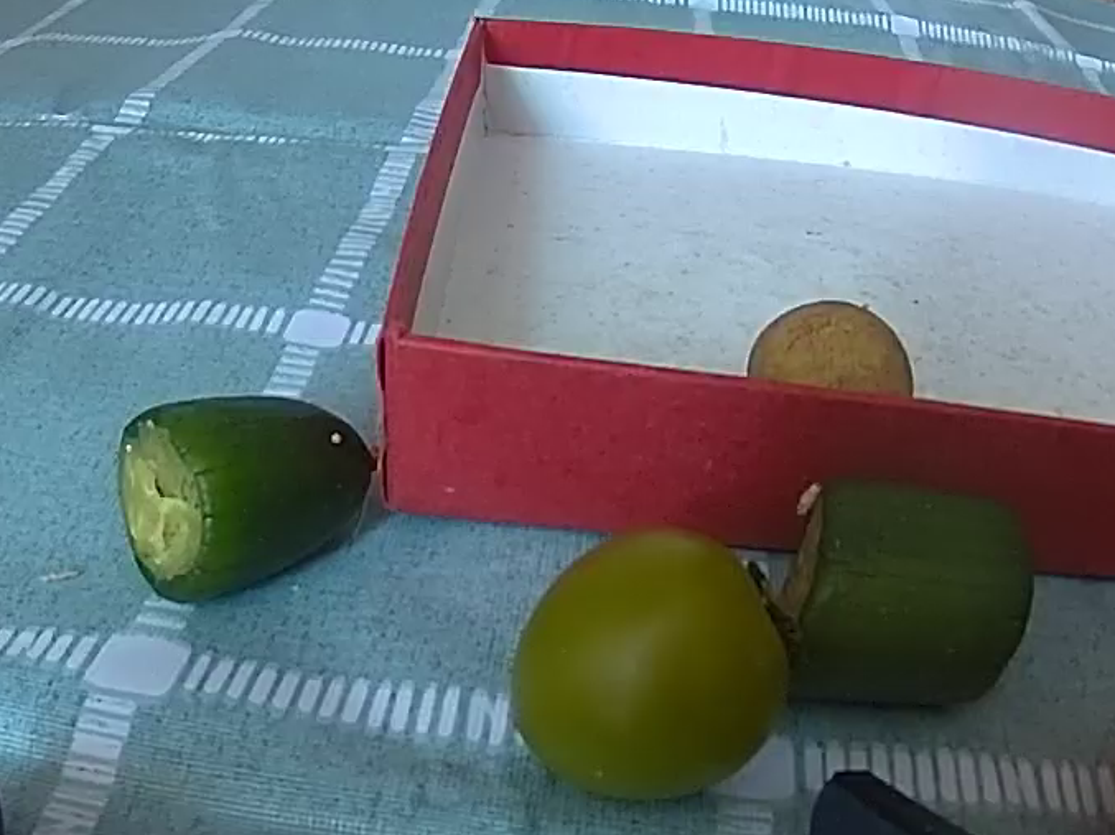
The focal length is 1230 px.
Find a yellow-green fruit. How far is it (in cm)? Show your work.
Location: (648, 657)
Opposite edges: (521, 732), (766, 610)
Size in the image = sqrt((766 - 521)**2 + (732 - 610)**2) = 274 px
Actual size ~ 3.4 cm
Depth = focal length * actual size / size in the image = 1230 * 3.4 / 274 = 15.3 cm
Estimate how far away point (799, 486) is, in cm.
18.5
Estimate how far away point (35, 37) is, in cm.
44.4
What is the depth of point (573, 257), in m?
0.28
